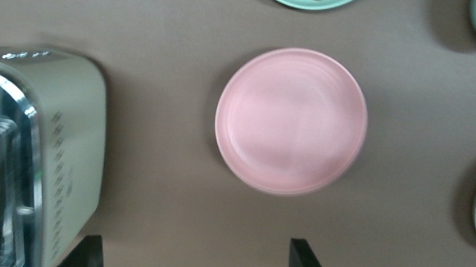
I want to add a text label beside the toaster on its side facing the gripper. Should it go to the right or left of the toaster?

right

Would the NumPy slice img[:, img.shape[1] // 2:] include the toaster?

no

